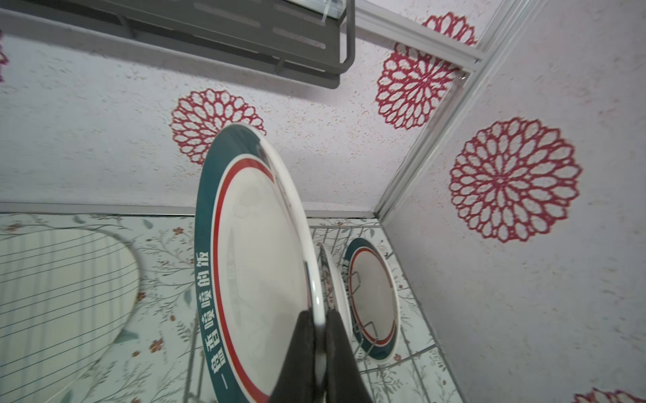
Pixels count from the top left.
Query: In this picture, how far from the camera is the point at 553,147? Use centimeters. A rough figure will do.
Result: 35 centimeters
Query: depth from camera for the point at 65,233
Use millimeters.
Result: 390 millimeters
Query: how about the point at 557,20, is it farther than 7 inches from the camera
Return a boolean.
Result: true
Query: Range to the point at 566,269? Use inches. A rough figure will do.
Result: 13 inches
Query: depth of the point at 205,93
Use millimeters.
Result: 388 millimeters
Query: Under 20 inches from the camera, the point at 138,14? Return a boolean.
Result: true
